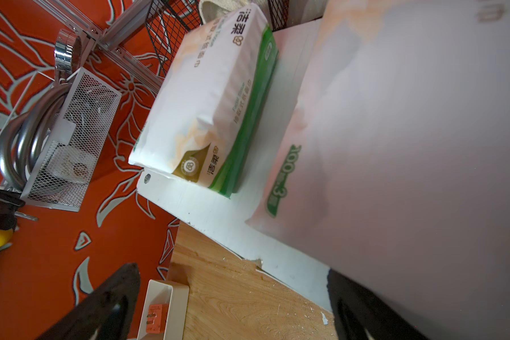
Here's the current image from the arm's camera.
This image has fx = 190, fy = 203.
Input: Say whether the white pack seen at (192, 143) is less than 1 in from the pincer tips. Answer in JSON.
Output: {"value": false}
